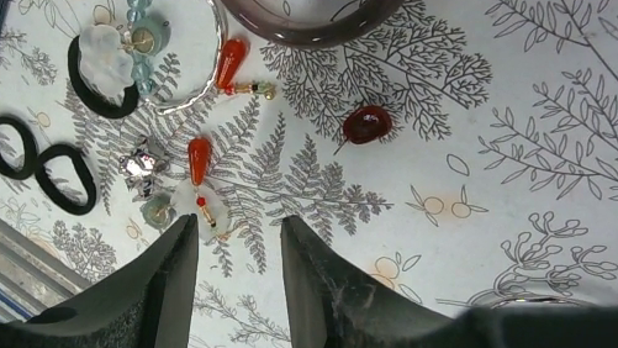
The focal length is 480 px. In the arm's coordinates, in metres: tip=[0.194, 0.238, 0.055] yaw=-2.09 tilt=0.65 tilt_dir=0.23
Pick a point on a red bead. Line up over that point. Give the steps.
Red bead: at (368, 122)
Going straight down, the gripper lands at: (300, 167)
Error right in the picture ≈ 0.026 m
Error up in the picture ≈ 0.024 m
Picture right, in the arm's axes = (cos(yaw), sin(yaw)) = (cos(-2.09), sin(-2.09)) = (-0.496, -0.868)
Picture up, in the arm's axes = (-sin(yaw), cos(yaw)) = (0.868, -0.496)
Move = error right × picture right + error up × picture up = 0.026 × (-0.496, -0.868) + 0.024 × (0.868, -0.496) = (0.008, -0.034) m
Goal = tip + move = (0.194, 0.238) + (0.008, -0.034) = (0.202, 0.204) m
Length of the move = √(0.008² + (-0.034)²) = 0.035 m
Already lined up (within 0.02 m)? 0.035 ≥ 0.02, so no
